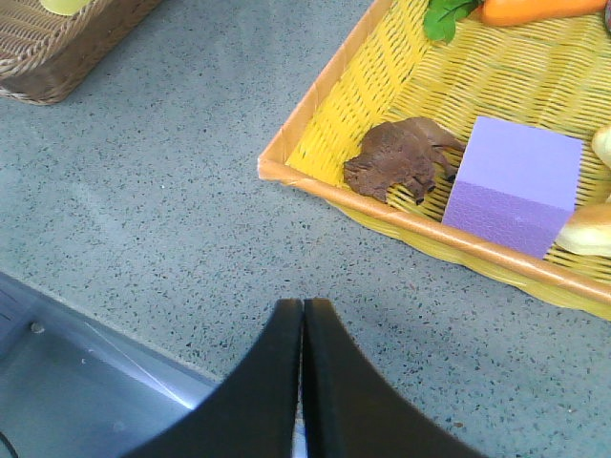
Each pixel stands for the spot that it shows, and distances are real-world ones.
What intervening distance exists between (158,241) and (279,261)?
0.293ft

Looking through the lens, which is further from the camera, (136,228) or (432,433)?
(136,228)

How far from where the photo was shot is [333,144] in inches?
12.59

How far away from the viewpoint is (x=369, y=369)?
3.22 inches

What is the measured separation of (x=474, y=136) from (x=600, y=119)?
0.157 m

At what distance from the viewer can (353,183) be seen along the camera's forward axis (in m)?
0.313

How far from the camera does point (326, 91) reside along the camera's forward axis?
30.5cm

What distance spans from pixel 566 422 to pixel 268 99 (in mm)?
312

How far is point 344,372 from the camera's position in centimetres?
8.0

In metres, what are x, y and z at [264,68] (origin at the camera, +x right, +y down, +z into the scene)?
(-0.034, -0.136, 0.428)

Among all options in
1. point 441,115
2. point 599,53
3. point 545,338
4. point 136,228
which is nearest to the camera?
point 545,338

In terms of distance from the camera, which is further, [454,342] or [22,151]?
[22,151]

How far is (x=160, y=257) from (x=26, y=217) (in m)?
0.114

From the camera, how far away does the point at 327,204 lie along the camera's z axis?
34.5cm

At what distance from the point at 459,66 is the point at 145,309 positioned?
0.317 m

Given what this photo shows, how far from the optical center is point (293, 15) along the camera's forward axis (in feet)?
1.533

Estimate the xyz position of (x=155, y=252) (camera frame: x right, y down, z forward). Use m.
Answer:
(-0.103, 0.024, 0.331)

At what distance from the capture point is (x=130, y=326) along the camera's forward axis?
30.3 centimetres

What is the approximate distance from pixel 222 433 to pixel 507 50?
433 mm

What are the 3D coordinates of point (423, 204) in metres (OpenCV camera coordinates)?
(0.083, -0.009, 0.323)

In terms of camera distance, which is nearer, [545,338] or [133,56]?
[545,338]

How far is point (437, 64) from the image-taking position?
40.5 centimetres

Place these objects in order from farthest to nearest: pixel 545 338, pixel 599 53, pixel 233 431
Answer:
1. pixel 599 53
2. pixel 545 338
3. pixel 233 431
